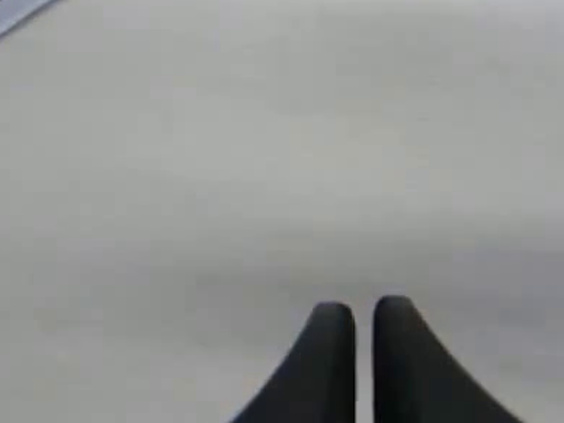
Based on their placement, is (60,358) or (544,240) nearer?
(544,240)

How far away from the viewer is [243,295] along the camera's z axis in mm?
224

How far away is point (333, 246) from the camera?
0.704 ft

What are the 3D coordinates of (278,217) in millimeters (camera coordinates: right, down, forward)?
(-1, 2, 215)

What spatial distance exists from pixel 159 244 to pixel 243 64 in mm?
62

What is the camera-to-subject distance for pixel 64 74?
0.216 m

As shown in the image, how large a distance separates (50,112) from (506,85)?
13.4 centimetres

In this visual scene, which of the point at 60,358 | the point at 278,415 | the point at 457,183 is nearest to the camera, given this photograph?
the point at 278,415

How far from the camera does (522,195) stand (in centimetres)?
20.1

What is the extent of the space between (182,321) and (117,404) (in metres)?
0.038

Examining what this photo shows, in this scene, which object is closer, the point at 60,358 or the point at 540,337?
the point at 540,337

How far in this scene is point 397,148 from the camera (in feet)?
0.667

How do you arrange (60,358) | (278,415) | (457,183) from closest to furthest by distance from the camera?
(278,415) → (457,183) → (60,358)

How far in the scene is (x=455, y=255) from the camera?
0.209m

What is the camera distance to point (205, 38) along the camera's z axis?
0.205 metres

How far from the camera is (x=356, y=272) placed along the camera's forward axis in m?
0.216

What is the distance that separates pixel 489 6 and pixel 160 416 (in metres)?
0.163

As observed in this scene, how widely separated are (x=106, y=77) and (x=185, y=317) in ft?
0.253

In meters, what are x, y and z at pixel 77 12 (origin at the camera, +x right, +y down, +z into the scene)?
(-0.058, -0.057, 0.210)

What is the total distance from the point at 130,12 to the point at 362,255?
9.7 cm

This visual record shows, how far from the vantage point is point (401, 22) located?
0.636 ft

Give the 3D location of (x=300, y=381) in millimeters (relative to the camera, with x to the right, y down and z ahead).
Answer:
(2, 21, 89)
